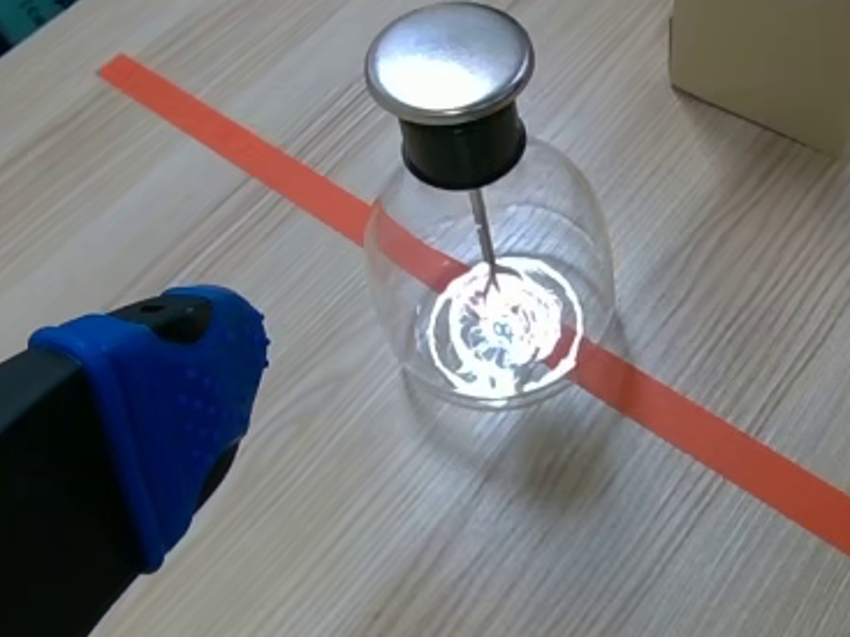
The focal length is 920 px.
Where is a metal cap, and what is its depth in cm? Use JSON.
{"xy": [450, 61], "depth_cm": 26.2}
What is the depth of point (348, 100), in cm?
47.3
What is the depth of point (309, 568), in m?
0.344
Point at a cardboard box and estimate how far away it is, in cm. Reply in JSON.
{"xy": [781, 47], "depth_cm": 39.3}
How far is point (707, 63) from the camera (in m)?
0.428
